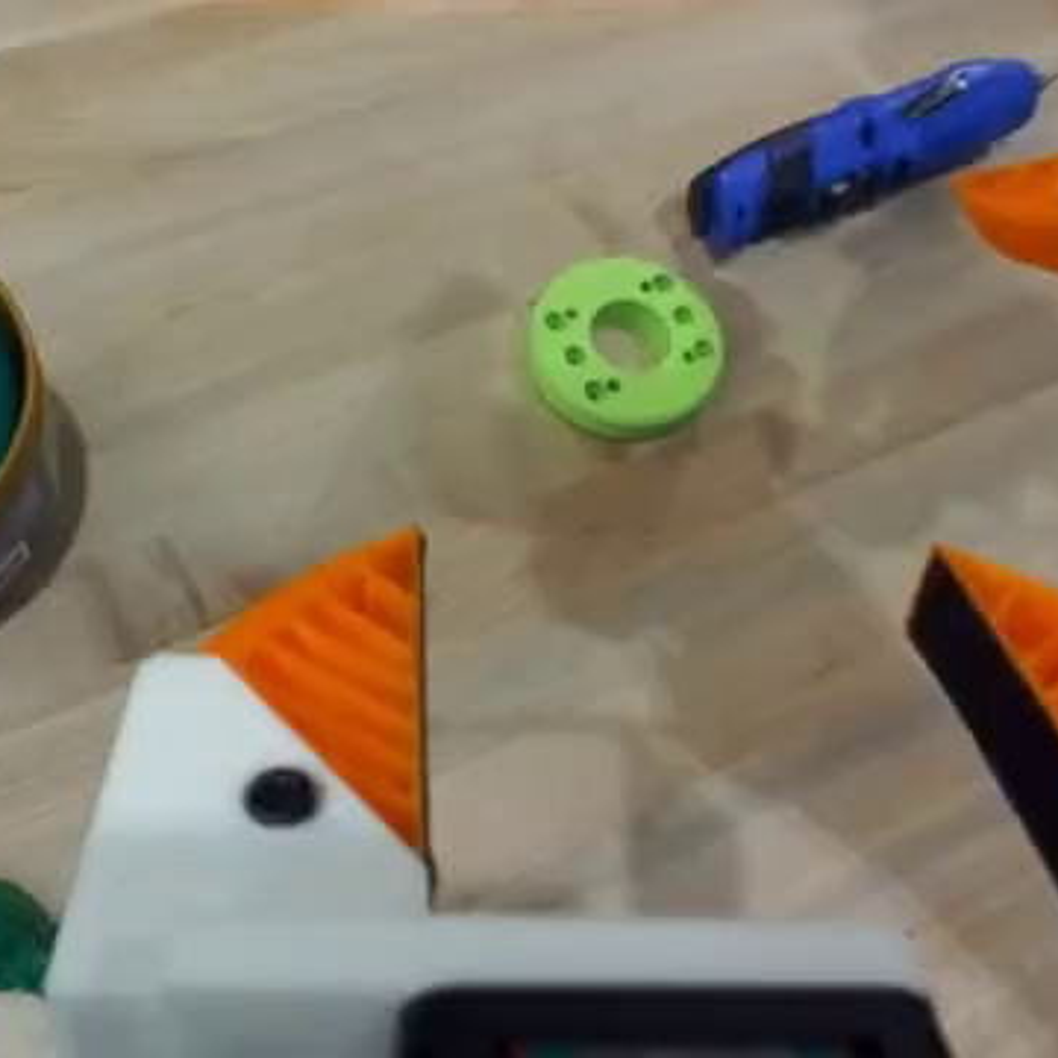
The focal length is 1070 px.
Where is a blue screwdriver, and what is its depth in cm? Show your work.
Location: (897, 136)
Edges: (849, 102), (889, 194)
Apparent size = sqrt((889 - 849)^2 + (194 - 102)^2) = 100 px
Real size: about 4.9 cm
Depth = focal length * real size / apparent size = 1070 * 4.9 / 100 = 52.4 cm
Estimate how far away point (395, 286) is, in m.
0.507
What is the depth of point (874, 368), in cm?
51.8
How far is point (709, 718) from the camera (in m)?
0.444
